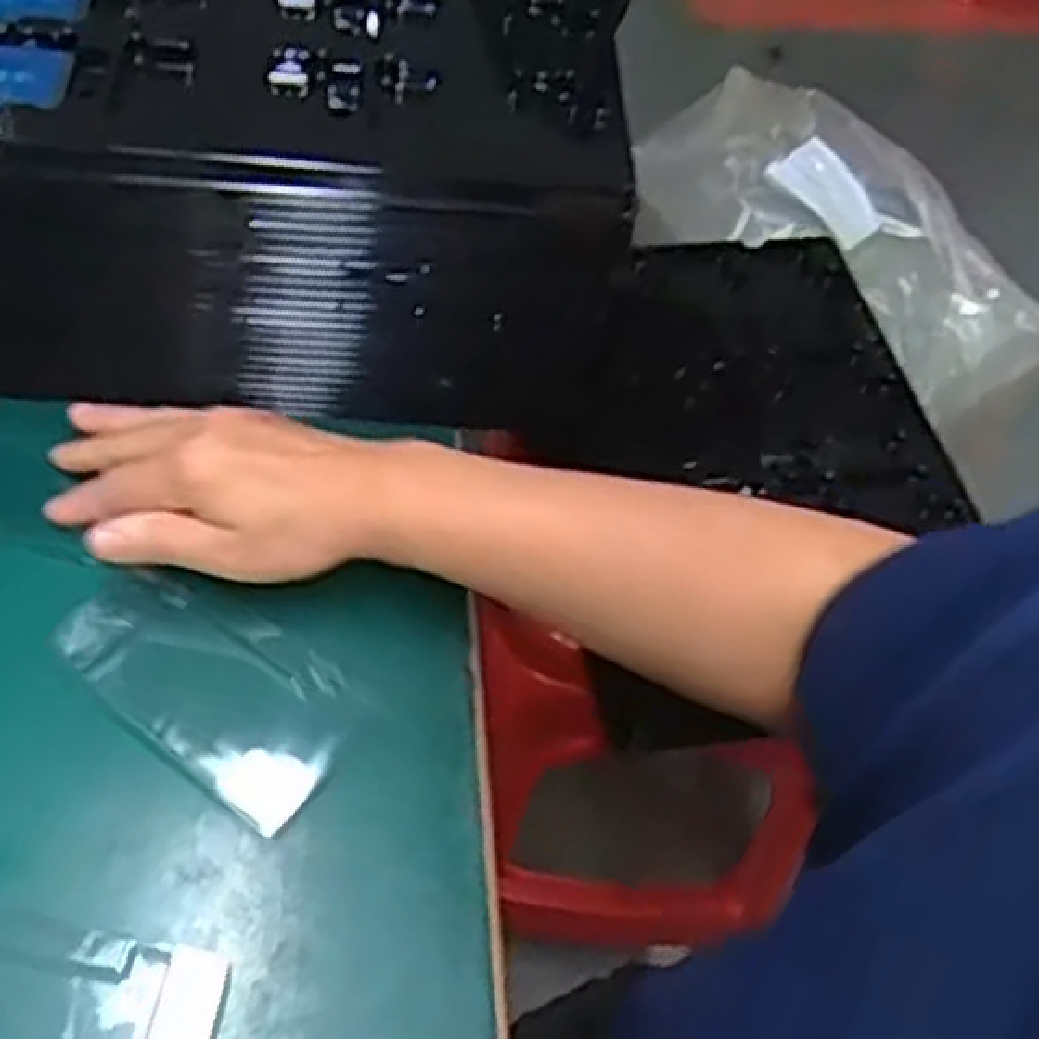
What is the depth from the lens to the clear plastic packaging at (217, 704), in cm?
51.7
